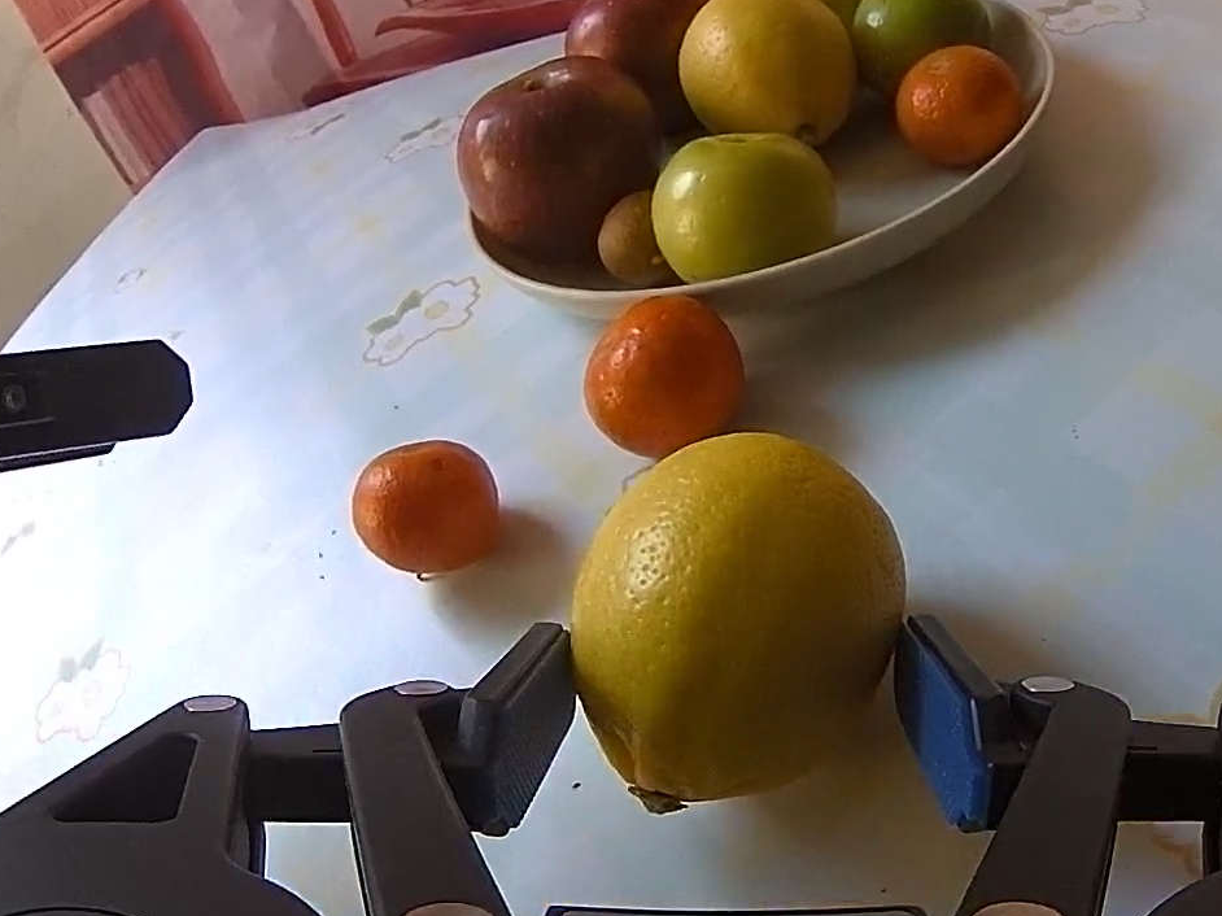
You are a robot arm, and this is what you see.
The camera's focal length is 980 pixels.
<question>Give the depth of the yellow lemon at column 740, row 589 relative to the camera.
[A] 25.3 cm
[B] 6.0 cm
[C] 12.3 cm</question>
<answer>[C]</answer>
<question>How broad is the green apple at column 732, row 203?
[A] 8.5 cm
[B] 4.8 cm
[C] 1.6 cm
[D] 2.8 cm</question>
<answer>[B]</answer>
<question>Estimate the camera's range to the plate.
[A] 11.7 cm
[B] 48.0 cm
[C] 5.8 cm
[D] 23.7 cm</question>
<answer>[D]</answer>
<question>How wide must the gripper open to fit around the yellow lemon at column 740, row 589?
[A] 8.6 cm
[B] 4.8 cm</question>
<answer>[B]</answer>
